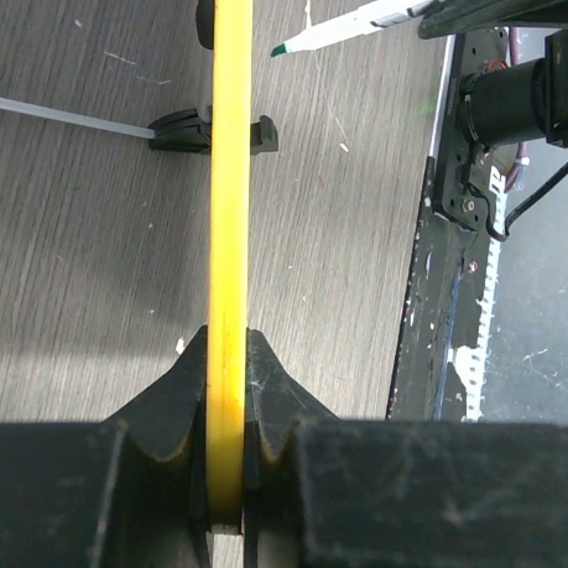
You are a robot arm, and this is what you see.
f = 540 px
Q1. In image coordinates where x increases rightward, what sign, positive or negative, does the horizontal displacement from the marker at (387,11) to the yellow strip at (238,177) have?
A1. negative

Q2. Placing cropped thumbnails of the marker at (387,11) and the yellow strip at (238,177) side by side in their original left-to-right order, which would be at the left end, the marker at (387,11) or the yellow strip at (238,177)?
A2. the yellow strip

